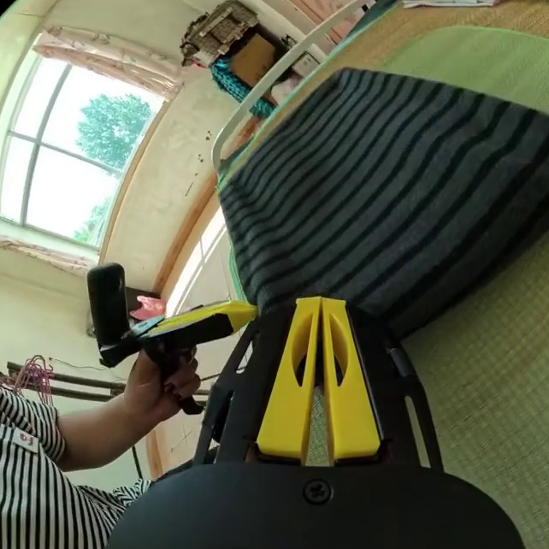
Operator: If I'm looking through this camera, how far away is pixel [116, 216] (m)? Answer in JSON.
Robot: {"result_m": 2.098}
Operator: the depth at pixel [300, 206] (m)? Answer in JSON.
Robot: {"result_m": 0.226}
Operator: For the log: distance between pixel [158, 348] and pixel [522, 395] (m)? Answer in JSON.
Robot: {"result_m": 0.264}
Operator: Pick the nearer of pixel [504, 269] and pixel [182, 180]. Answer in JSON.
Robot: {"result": "pixel [504, 269]"}
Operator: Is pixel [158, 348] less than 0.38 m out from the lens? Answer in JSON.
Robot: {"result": true}
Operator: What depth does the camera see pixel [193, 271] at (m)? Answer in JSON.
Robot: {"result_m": 1.924}
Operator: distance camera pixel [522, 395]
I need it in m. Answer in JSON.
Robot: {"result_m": 0.070}
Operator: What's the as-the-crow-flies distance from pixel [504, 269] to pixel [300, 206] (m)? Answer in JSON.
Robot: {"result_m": 0.178}
